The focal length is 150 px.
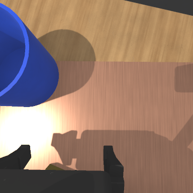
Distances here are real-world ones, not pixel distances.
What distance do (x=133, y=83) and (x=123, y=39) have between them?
0.064 meters

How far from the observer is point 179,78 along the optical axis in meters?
0.202

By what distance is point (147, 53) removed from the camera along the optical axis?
0.208 metres

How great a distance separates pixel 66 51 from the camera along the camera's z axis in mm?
209

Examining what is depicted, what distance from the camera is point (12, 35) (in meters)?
0.171

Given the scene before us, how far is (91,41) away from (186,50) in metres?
0.131

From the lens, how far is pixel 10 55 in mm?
202

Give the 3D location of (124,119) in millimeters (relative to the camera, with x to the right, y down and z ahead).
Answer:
(37, 31, 197)

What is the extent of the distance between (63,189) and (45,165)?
0.126 meters

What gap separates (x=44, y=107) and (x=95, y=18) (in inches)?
5.71

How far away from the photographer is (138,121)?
0.646ft

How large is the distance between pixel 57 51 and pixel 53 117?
0.092 metres

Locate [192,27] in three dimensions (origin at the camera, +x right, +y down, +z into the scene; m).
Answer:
(0.134, -0.097, 0.211)

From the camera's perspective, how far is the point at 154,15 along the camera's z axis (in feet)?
0.698

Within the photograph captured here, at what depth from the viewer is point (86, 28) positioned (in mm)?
211

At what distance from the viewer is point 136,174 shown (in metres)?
0.191

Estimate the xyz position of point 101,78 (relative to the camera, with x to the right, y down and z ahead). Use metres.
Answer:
(0.007, -0.025, 0.202)
